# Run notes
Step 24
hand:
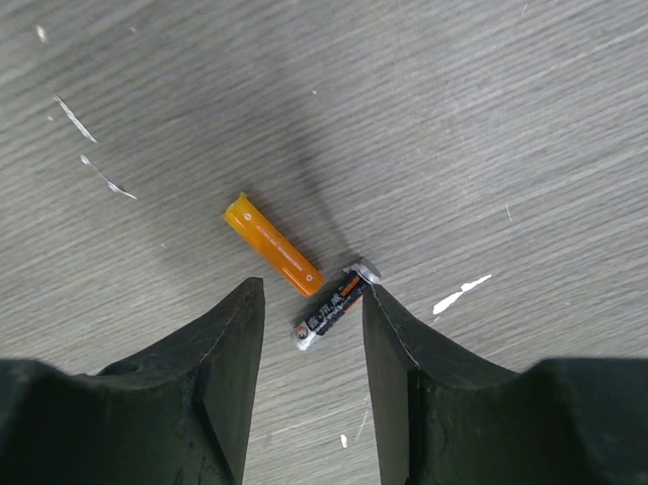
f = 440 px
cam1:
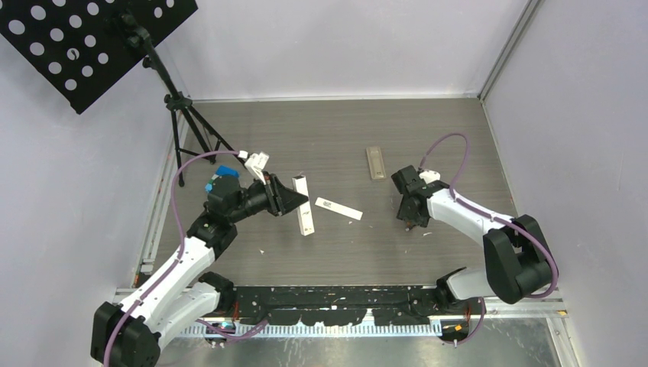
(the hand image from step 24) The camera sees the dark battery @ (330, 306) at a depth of 164 mm.
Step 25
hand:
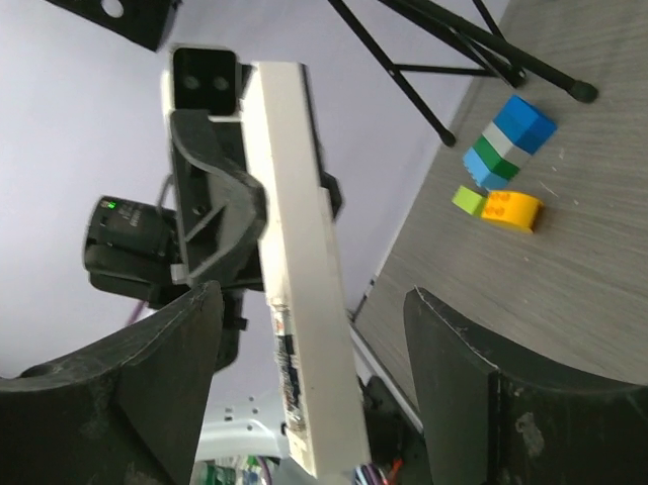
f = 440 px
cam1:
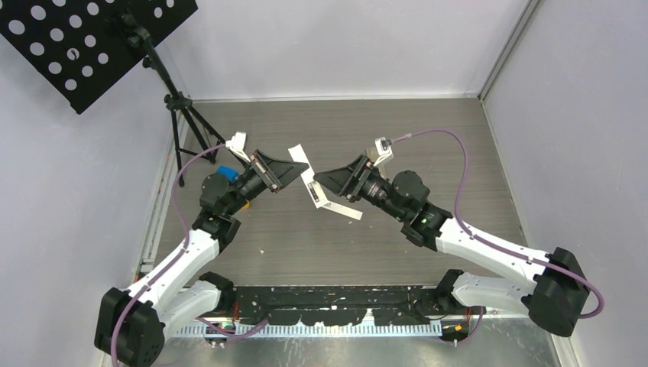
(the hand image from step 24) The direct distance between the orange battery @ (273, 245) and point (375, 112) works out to 56 mm.
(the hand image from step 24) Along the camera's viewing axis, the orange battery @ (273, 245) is 149 mm out.
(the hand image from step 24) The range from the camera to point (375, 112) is 143 mm.
